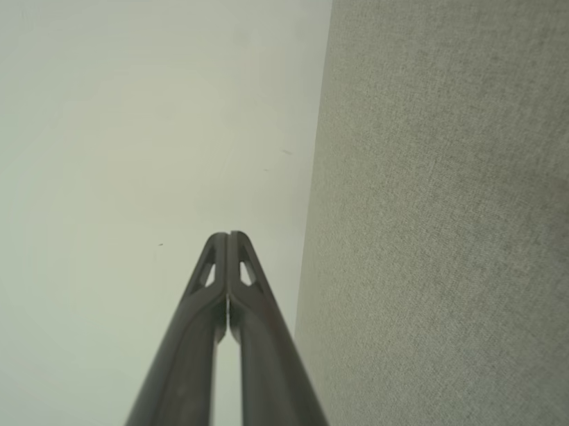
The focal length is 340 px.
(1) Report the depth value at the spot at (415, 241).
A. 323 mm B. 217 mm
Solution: B
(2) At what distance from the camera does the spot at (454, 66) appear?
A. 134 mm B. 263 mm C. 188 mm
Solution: C
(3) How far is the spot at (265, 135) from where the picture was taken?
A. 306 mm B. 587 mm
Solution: B
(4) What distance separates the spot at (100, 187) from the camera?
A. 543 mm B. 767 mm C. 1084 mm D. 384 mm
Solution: A
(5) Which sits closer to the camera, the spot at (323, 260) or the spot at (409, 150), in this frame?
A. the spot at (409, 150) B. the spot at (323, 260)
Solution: A
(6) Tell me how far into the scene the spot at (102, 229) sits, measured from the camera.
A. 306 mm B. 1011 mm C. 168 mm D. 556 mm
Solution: D
